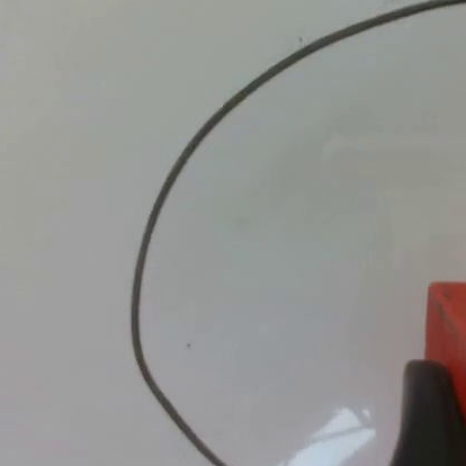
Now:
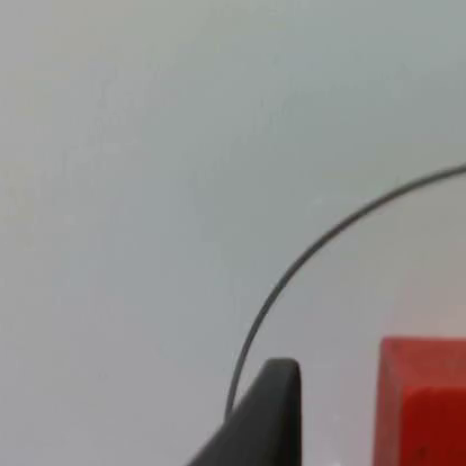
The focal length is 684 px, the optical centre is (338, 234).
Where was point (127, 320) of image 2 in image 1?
[11, 211]
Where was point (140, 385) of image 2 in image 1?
[31, 283]
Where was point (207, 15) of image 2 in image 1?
out of view
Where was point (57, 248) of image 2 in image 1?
out of view
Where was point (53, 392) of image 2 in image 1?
out of view
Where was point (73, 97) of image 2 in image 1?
out of view
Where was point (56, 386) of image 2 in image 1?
out of view
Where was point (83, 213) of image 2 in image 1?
out of view
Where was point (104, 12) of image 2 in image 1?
out of view
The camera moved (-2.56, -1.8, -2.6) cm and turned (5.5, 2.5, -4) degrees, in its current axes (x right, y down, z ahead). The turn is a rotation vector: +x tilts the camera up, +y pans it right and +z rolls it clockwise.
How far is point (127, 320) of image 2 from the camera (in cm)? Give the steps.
In image 1: (11, 211)
Lens distortion: small
With the camera's turn undone = (11, 211) rotated by (-5.5, -2.5, 4) degrees = (-26, 253)
Shift in x = -26 - 127 = -153 px
Pixels from centre = -26 - 338 = -364 px
Depth = (focal length * move right - pixels from centre * move ahead) / shift = (684 * (-2.56) - (-364) * (-2.6)) / (-153) = (-1751.04 - 946.4) / (-153) = -2697.44 / (-153) = 17.6 cm
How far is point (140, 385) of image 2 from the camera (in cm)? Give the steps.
In image 1: (31, 283)
Lens distortion: small
With the camera's turn undone = (31, 283) rotated by (-5.5, -2.5, 4) degrees = (-14, 328)
Shift in x = -14 - 140 = -154 px
Pixels from centre = -14 - 338 = -352 px
Depth = (focal length * move right - pixels from centre * move ahead) / shift = (684 * (-2.56) - (-352) * (-2.6)) / (-154) = (-1751.04 - 915.2) / (-154) = -2666.24 / (-154) = 17.3 cm
